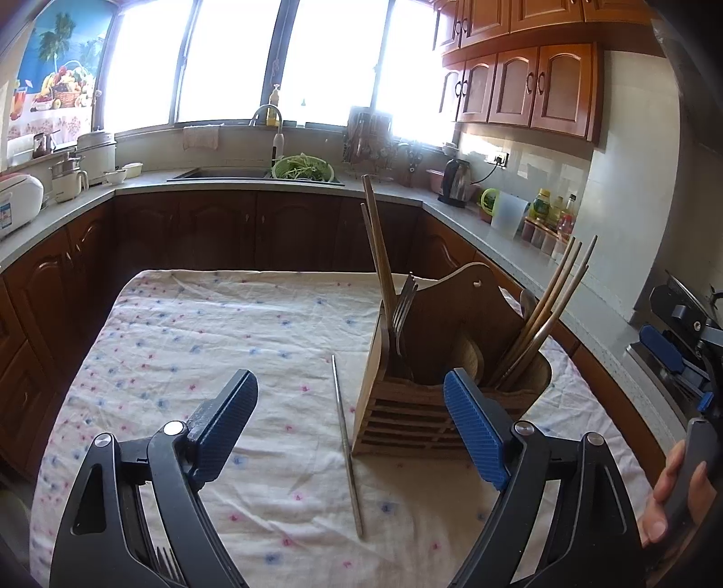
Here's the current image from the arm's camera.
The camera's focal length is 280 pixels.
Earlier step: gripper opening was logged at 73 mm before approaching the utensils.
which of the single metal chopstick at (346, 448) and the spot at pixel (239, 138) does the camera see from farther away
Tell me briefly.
The farther one is the spot at pixel (239, 138).
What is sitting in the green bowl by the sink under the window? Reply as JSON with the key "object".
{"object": "leafy green vegetables"}
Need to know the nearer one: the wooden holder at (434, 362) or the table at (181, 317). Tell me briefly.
the wooden holder
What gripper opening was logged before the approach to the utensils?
73 mm
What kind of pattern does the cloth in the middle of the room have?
Small scattered pink and blue marks on white
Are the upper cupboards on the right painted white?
No, they're reddish-brown wood.
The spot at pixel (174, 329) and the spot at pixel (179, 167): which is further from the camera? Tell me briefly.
The spot at pixel (179, 167).
